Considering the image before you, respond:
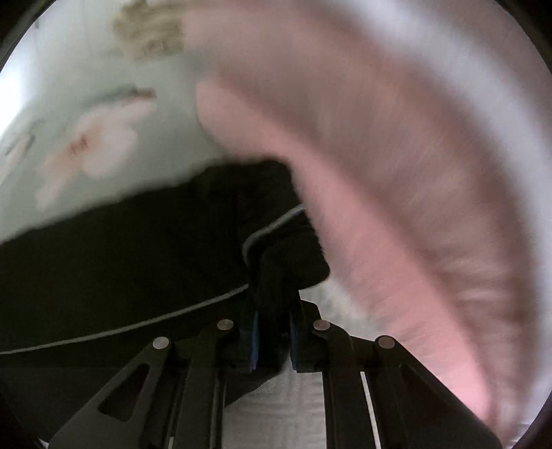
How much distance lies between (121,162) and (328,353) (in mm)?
266

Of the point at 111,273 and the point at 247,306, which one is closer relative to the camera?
the point at 247,306

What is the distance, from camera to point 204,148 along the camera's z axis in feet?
0.703

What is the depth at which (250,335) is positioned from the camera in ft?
0.233

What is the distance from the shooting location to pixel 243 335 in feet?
0.234

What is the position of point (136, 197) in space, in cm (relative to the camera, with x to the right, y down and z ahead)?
(-13.1, -3.0, 16.6)

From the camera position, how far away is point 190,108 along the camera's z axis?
249 mm

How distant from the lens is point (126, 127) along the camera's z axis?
0.220 metres

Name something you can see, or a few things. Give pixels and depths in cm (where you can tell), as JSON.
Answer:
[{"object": "sleeve cuff", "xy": [286, 249]}, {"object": "thick pink blanket", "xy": [397, 173]}, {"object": "jacket", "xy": [121, 269], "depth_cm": 13.0}]

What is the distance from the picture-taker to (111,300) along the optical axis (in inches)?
4.55

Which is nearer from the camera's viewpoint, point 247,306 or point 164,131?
point 247,306

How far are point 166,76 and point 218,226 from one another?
0.388 metres

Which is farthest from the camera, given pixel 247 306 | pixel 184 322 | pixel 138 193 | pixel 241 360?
pixel 138 193

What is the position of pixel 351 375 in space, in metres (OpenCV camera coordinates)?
(0.022, 0.042, 0.049)

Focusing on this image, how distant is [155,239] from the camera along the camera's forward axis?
14.7cm

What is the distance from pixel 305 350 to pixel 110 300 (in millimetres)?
142

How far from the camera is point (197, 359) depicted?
56 mm

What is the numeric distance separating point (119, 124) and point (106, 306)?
26.2 centimetres
